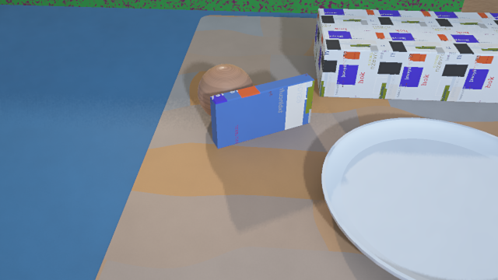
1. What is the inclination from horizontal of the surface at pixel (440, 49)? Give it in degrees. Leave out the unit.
2
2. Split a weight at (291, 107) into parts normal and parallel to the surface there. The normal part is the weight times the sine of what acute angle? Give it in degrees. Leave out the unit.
0
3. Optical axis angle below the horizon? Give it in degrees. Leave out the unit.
38
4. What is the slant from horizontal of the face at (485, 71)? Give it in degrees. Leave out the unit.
90
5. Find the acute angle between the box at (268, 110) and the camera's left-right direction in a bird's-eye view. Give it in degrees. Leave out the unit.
25
